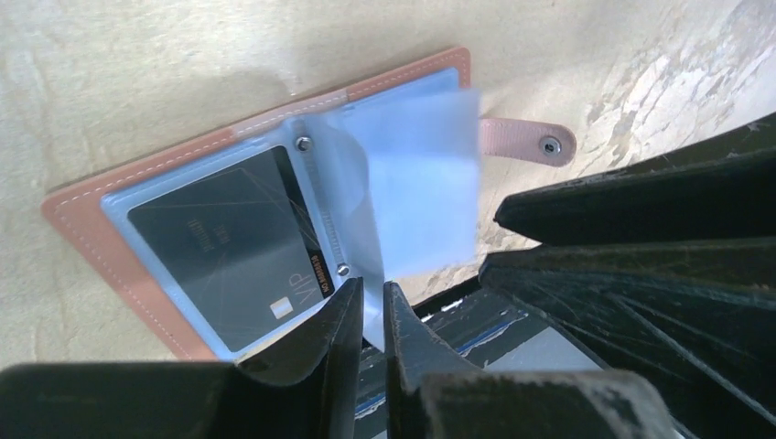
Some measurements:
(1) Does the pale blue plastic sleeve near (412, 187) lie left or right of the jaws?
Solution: right
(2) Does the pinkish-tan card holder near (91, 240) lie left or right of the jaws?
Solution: left
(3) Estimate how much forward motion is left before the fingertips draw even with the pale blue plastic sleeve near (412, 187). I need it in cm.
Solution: 5.5 centimetres
